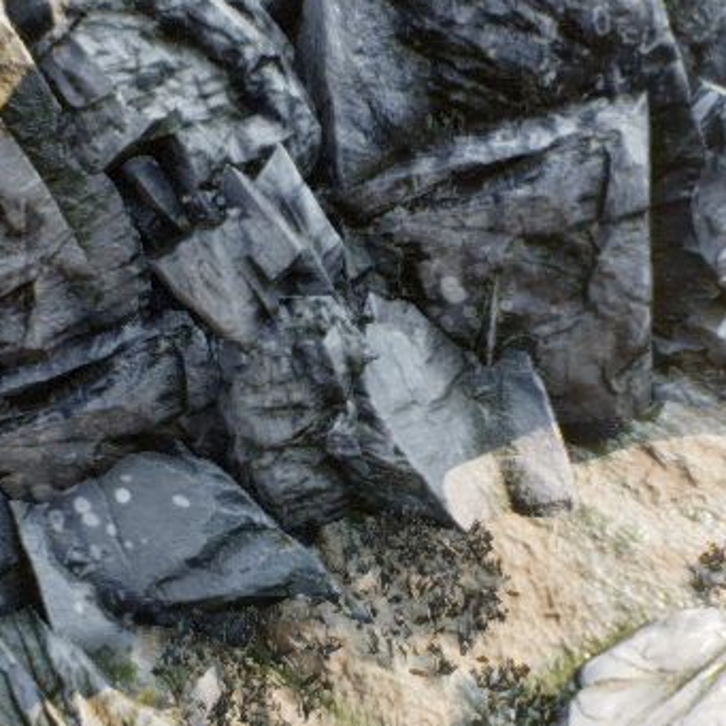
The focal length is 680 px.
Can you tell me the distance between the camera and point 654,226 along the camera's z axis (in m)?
10.6

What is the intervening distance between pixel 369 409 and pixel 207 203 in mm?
3192

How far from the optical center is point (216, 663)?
7.90 m

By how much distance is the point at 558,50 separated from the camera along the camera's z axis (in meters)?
9.52

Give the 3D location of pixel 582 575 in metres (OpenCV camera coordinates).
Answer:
(2.86, 2.83, 8.92)

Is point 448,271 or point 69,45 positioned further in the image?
point 448,271

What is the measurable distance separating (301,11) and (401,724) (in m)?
8.73

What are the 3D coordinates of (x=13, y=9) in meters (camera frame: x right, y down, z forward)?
(-3.48, -3.47, 6.88)

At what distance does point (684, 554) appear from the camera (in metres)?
9.15

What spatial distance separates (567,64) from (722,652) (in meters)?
7.68

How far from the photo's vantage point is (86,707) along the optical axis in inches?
282

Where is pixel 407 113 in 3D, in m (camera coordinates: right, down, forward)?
(0.56, -3.24, 9.36)

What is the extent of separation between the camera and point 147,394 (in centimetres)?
814

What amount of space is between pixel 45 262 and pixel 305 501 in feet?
14.0

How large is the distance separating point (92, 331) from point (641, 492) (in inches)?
310

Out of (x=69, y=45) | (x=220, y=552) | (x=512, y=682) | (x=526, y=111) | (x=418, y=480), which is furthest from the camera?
(x=526, y=111)

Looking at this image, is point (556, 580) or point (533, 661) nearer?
point (533, 661)

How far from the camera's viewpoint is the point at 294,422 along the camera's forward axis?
27.9ft

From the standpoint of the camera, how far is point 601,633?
837 cm

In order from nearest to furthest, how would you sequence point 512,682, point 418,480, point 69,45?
point 69,45, point 512,682, point 418,480

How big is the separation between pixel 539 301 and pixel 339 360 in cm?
313

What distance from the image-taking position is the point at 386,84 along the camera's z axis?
9.16 meters

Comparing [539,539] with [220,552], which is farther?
[539,539]
